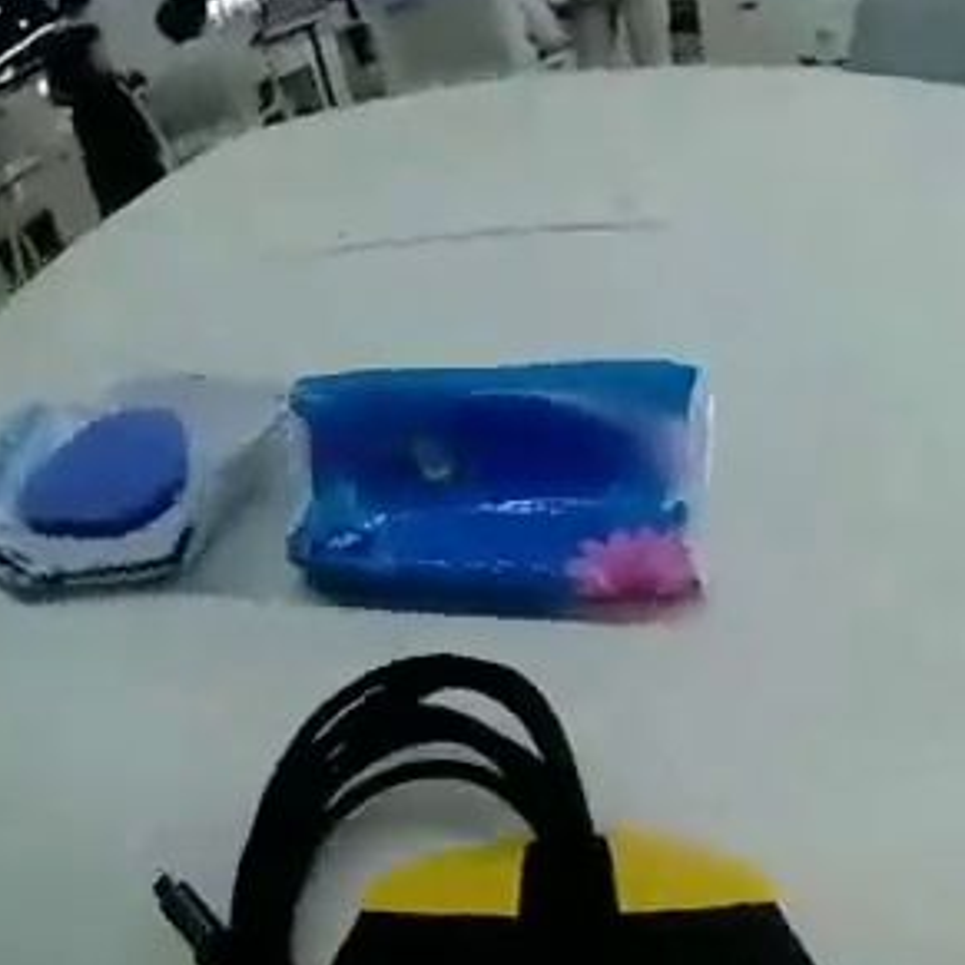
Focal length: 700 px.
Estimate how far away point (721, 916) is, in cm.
8.2
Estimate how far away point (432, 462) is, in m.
0.216
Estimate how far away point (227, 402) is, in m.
0.285
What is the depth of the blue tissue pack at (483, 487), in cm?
22.2
